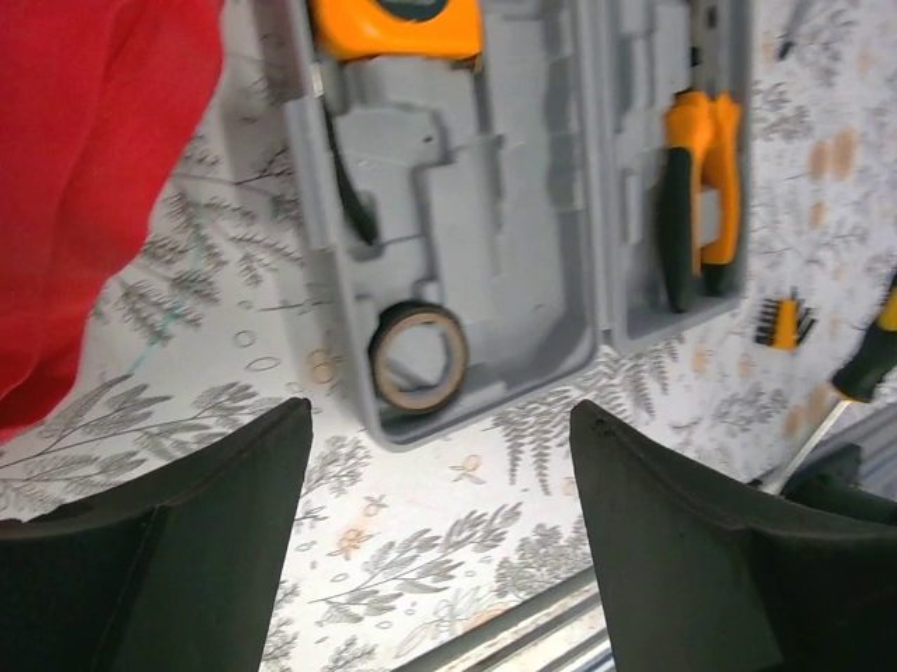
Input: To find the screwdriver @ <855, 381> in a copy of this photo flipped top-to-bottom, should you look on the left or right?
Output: right
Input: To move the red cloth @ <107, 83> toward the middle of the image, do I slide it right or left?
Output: right
